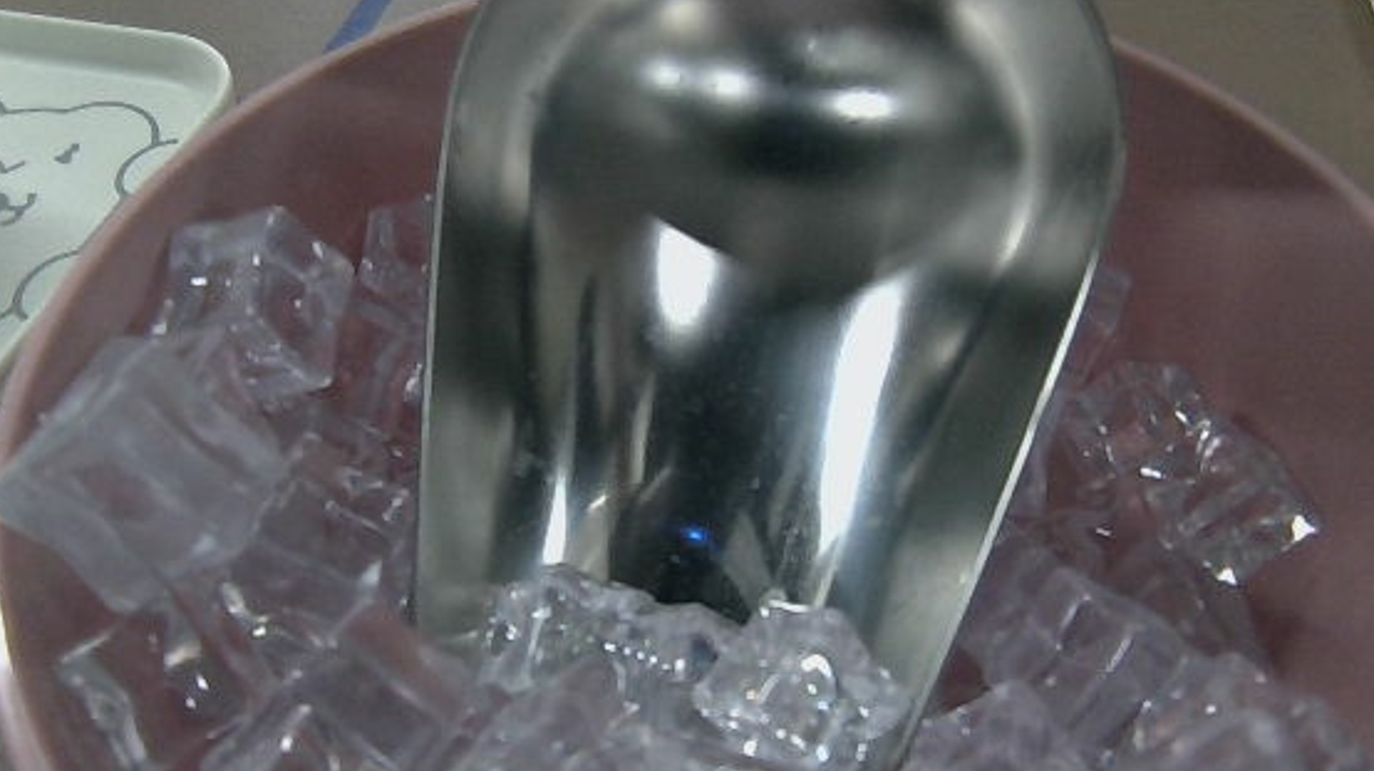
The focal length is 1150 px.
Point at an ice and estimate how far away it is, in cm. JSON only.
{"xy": [259, 278], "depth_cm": 17.7}
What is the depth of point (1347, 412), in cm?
18.8
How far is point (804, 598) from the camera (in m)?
0.171
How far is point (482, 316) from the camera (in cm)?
18.1
